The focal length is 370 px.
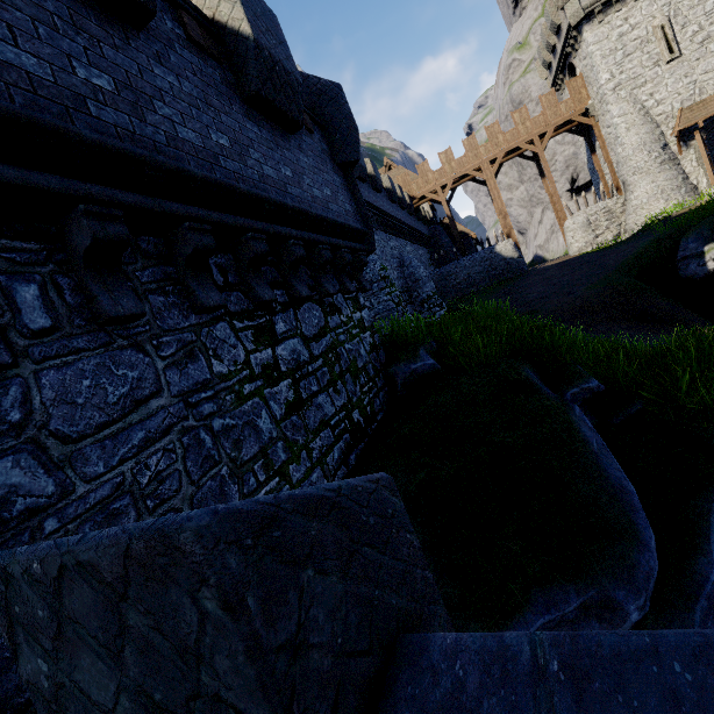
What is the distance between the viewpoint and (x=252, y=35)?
16.2 feet

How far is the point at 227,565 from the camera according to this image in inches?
39.8

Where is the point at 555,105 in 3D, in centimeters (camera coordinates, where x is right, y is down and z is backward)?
(1502, -1914, -2818)

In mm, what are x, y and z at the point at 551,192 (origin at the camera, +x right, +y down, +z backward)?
(16536, -14030, -31674)

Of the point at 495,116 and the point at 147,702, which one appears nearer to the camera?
the point at 147,702

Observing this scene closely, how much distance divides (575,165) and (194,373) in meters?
62.8

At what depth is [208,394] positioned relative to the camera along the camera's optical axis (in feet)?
11.9

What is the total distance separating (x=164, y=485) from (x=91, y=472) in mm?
560

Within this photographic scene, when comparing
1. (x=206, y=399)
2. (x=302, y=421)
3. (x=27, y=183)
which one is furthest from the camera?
(x=302, y=421)

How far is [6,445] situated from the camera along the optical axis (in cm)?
217

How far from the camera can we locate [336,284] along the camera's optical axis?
7320mm

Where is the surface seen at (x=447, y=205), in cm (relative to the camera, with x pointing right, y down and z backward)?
(781, -1323, -3227)

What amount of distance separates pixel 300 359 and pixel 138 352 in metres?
2.41

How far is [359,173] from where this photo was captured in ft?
66.7

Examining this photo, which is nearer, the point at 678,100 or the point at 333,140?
the point at 333,140

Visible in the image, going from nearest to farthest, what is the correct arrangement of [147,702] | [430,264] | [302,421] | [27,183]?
[147,702] → [27,183] → [302,421] → [430,264]

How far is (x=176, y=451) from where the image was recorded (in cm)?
312

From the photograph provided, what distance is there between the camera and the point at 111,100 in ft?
10.0

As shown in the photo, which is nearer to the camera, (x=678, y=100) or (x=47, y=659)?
(x=47, y=659)

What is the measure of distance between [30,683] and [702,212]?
23.0m

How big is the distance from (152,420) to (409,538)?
2239 mm

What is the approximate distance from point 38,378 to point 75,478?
27.4 inches

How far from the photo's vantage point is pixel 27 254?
2579 mm
